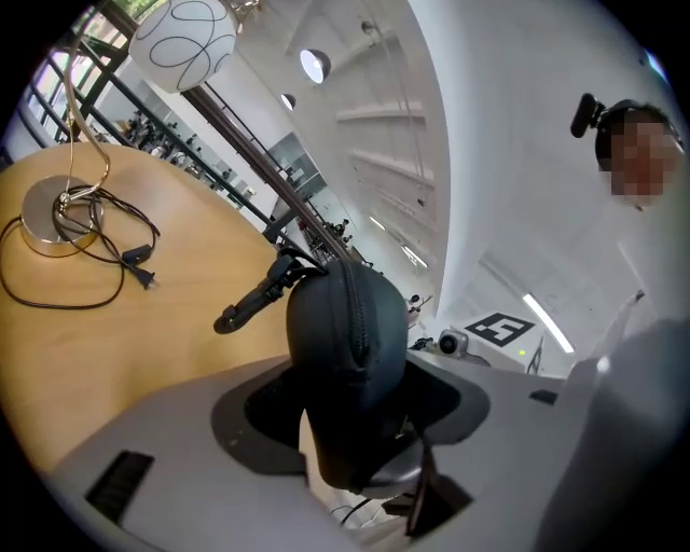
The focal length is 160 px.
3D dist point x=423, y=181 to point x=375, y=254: 3201 mm.
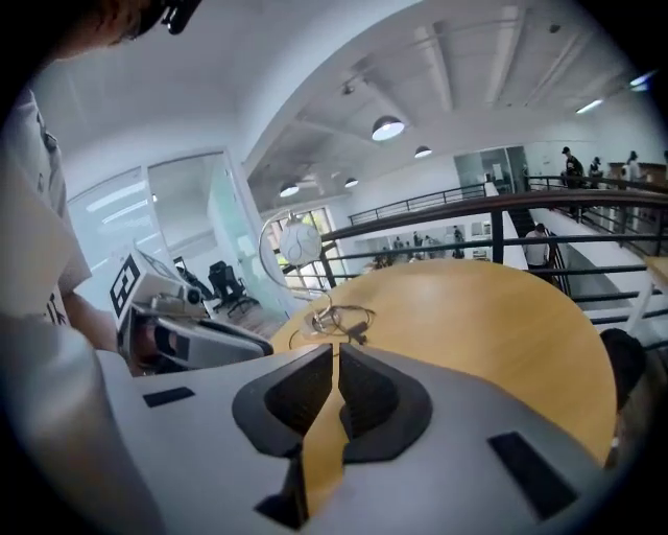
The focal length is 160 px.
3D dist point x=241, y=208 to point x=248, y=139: 776 mm.
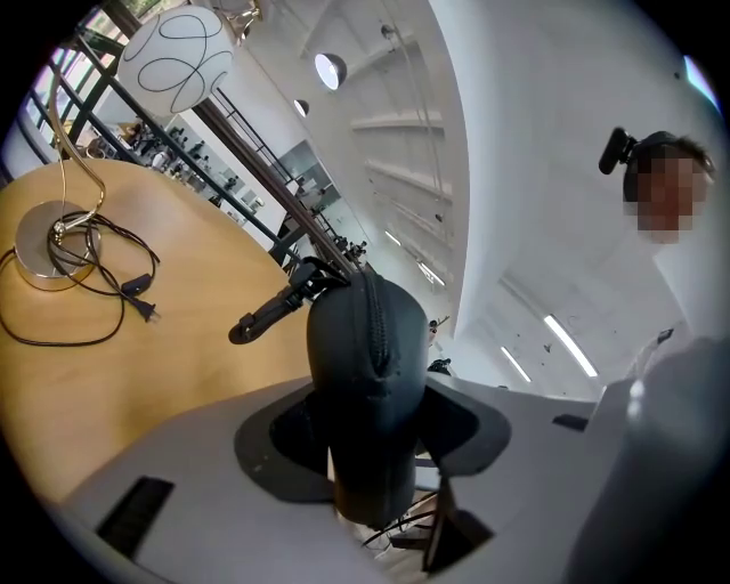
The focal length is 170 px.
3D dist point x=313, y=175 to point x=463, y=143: 5463 mm.
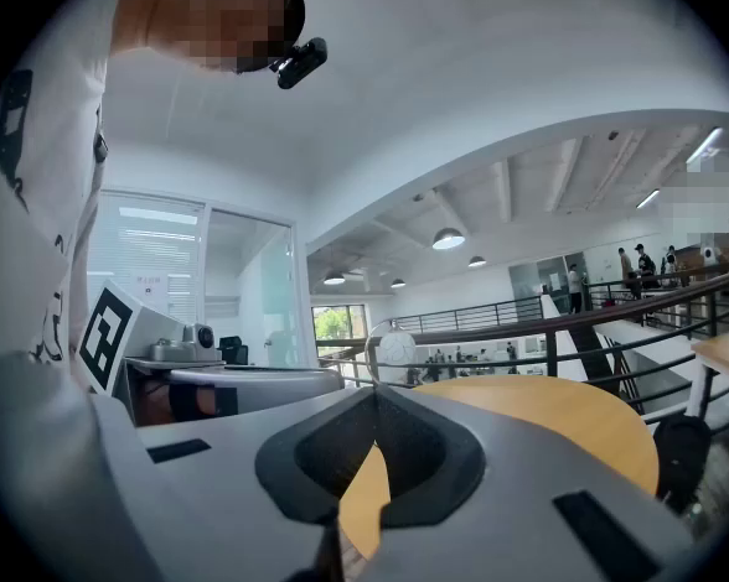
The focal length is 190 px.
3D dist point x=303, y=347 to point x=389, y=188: 1682 mm.
